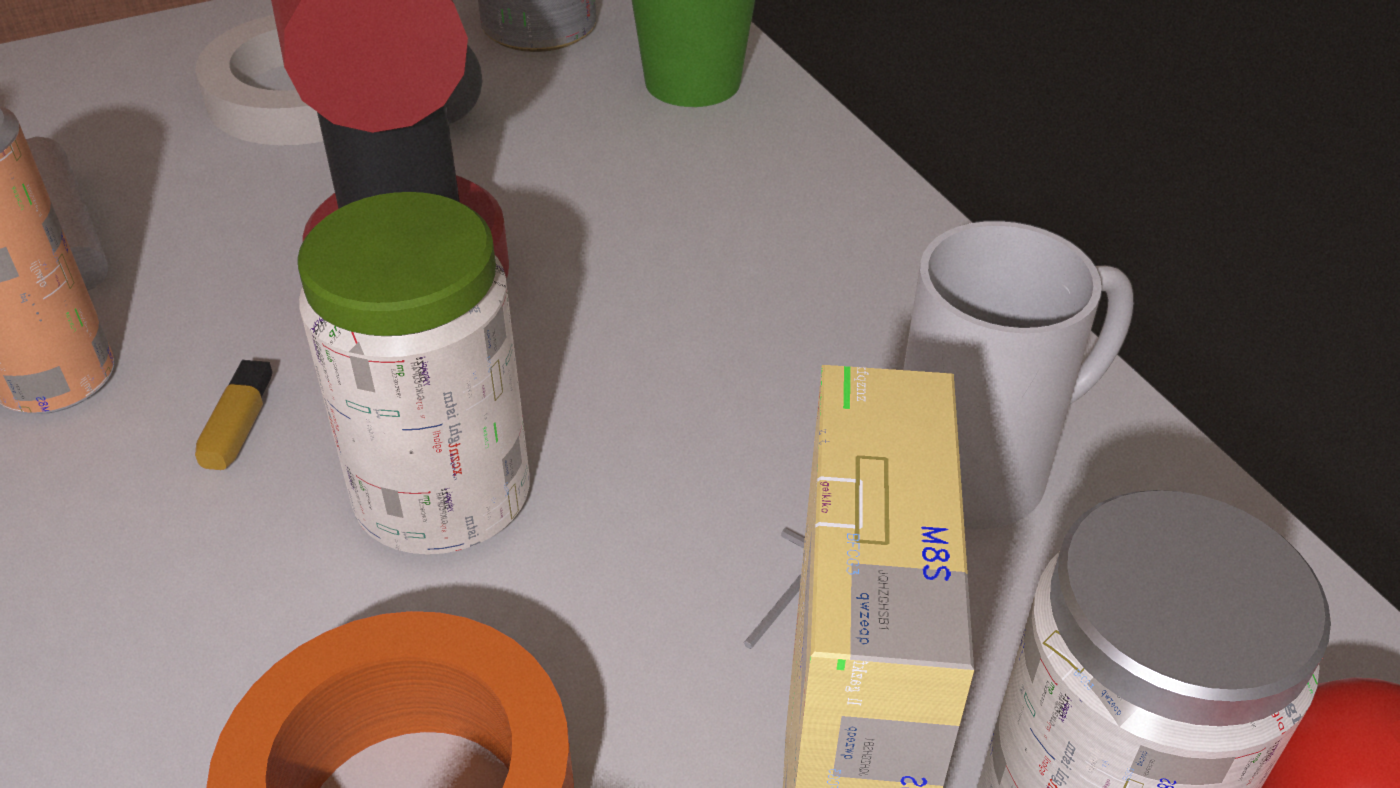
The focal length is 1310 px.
(1) Between the spot at [1123, 484] and the mug @ [1012, 363], what's the distance?
A. 19.2 centimeters
B. 11.8 centimeters
Solution: B
(2) How far is the jar @ [1161, 652] from where the picture was taken?
A. 32.2 centimeters
B. 50.4 centimeters
Solution: A
(3) I want to know how far the spot at [1041, 775] is from the camera.
A. 36.6 centimeters
B. 18.9 centimeters
C. 9.7 centimeters
Solution: A
